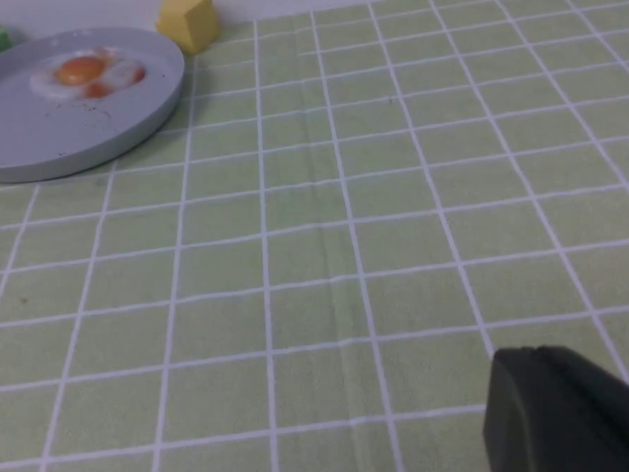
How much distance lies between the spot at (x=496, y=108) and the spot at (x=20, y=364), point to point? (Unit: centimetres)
31
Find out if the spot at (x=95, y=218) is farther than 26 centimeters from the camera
yes
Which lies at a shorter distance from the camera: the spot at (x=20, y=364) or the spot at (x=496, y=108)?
spot at (x=20, y=364)
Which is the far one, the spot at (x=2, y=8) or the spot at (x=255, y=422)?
spot at (x=2, y=8)
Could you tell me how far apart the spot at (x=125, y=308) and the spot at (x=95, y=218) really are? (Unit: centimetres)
8
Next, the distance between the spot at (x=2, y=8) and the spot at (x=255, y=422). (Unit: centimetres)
44
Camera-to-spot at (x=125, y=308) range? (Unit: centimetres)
32
